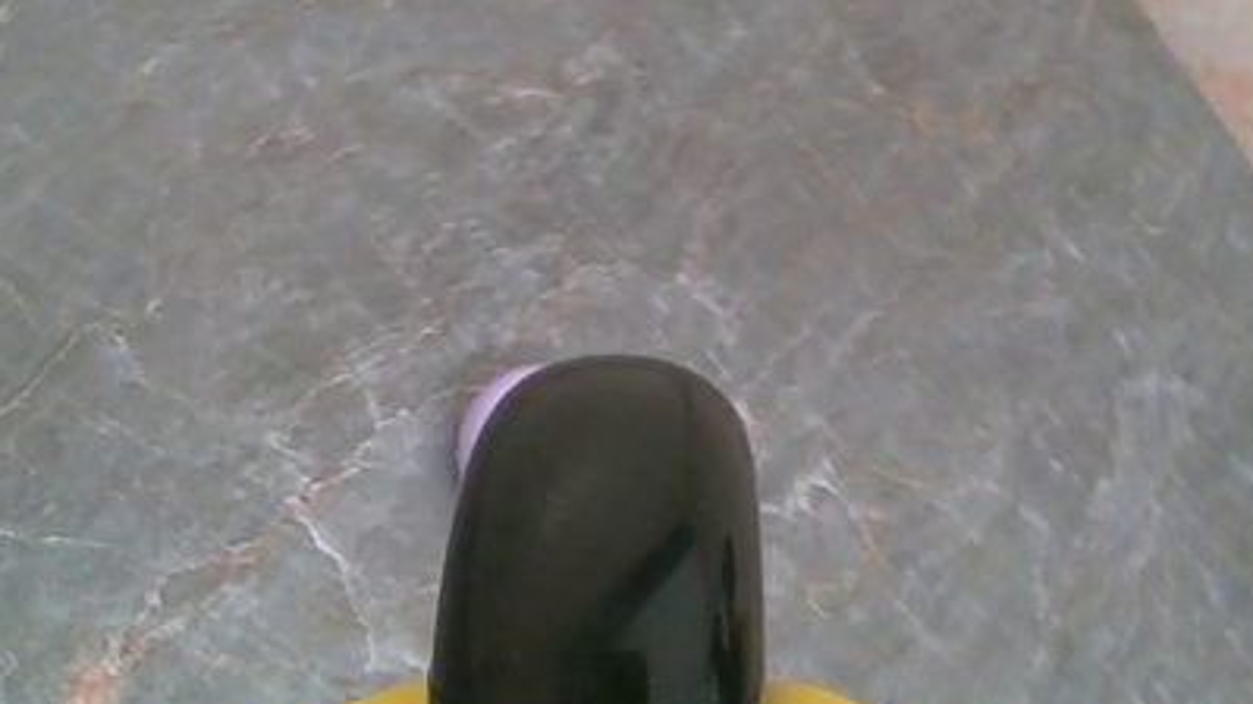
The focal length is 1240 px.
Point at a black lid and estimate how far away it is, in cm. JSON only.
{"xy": [601, 605], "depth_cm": 6.9}
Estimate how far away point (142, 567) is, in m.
0.273
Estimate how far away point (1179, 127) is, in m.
0.572
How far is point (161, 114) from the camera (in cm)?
32.9
